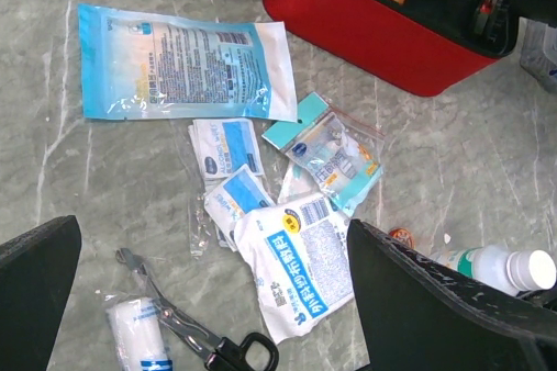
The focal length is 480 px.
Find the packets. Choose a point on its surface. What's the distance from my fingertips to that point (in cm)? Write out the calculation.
Where the fingertips would meet: pixel (211, 228), depth ~ 14.9 cm
Packets: pixel (178, 60), depth ~ 37.2 cm
Ahead = object depth - fingertip depth = 37.2 - 14.9 = 22.3 cm
Right of the fingertips ~ -3.5 cm
Down from the fingertips ~ -10.6 cm
Distance = sqrt(ahead**2 + right**2 + down**2) = sqrt(22.3**2 + (-3.5)**2 + (-10.6)**2) = 24.9 cm
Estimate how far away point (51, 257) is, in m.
0.127
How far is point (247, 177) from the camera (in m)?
0.371
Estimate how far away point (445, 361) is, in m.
0.082
